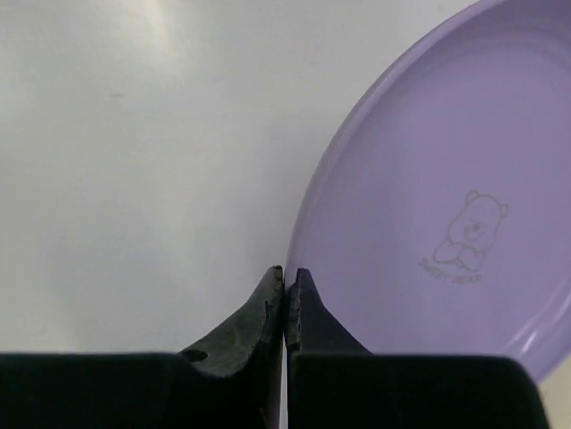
- the tilted purple plate at (486, 173) → the surface at (407, 324) length (inches): 2.9
- camera range to the tilted purple plate at (486, 173) (inches): 6.5
- camera-to-surface at (486, 103) distance (inches): 5.9
